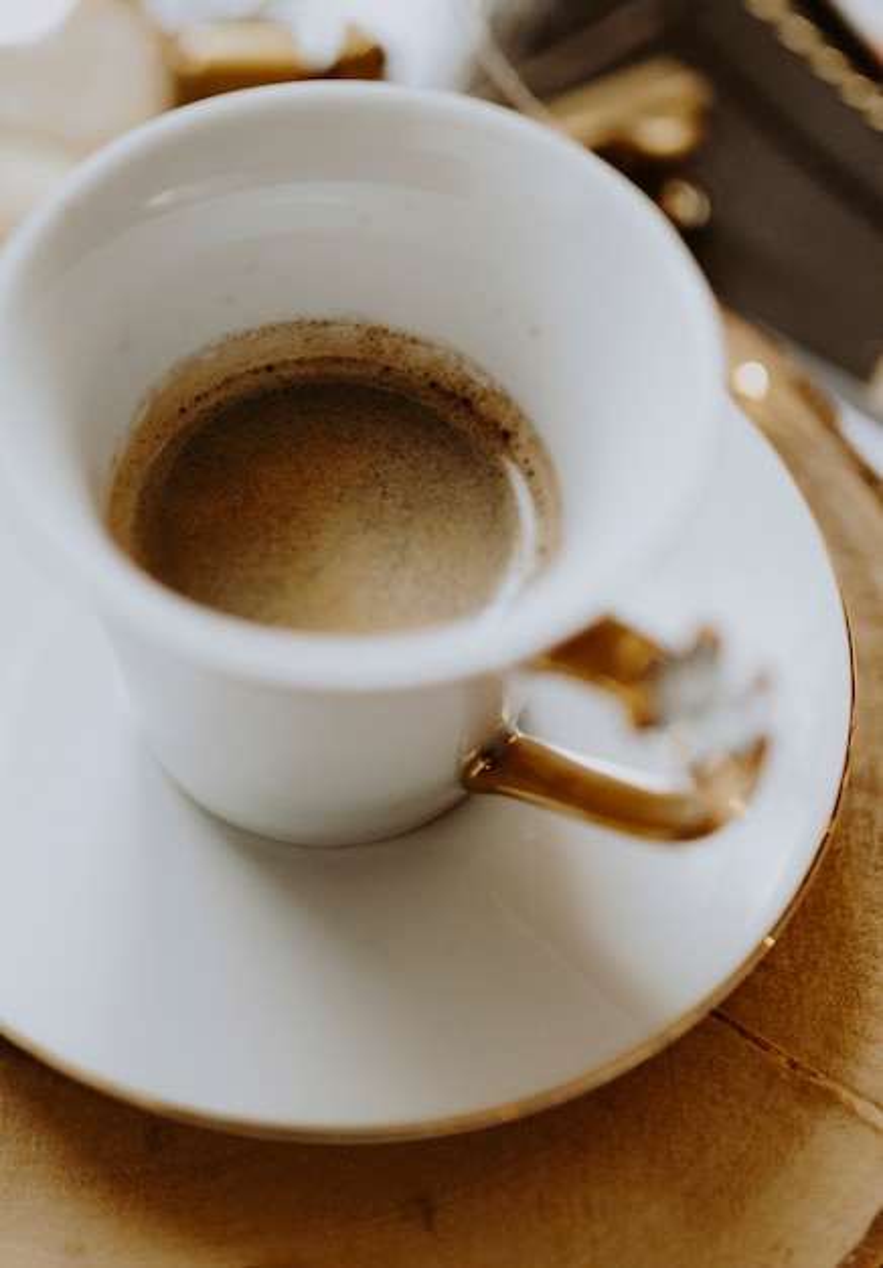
Q1. Guess how far the cup handle at (649, 707) is from the lens. A rough figure will do.
A1. 0.18 meters

Q2. Farther one, the point at (505, 189) or the point at (278, 387)?
A2. the point at (278, 387)

Q3. What depth would a depth sensor at the camera report for the coffee crema? A rough figure will do.
A3. 0.22 meters

Q4. How far away does the point at (545, 714) sit from the point where this was shot? A rough figure will do.
A4. 0.21 meters

Q5. What's the as-the-crow-flies distance from the cup handle at (649, 707) to the coffee crema at (335, 483)? A rough figure will do.
A5. 0.05 meters

Q6. Give the depth of the point at (102, 9) relative to the camera. A rough figure will do.
A6. 0.28 meters

